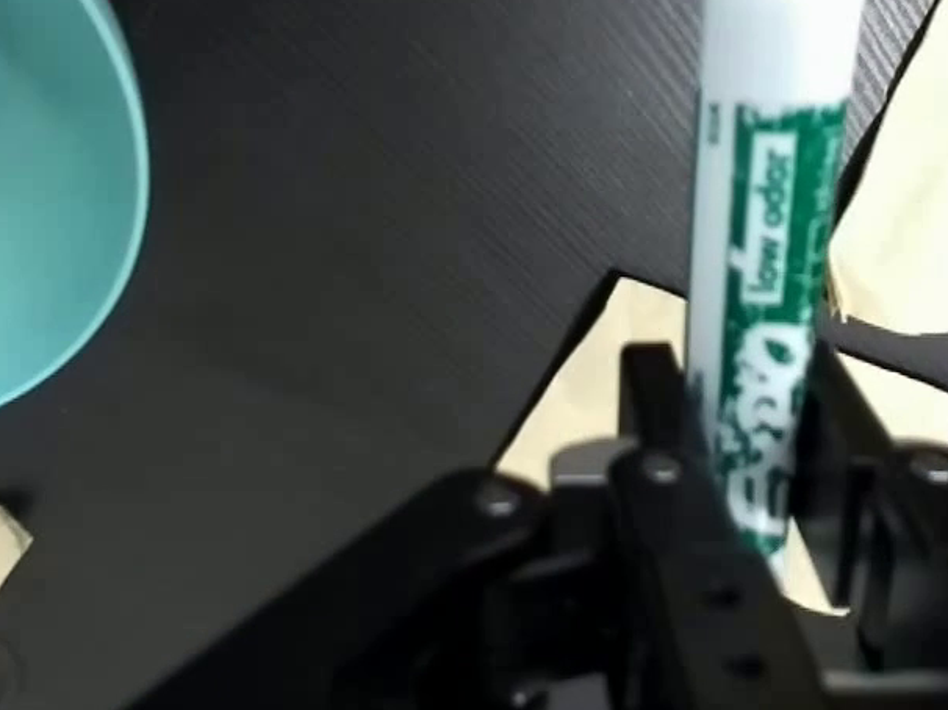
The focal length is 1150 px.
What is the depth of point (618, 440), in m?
0.143
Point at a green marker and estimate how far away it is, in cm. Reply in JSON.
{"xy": [767, 246], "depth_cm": 14.1}
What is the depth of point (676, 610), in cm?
9.5
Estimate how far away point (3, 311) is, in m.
0.310
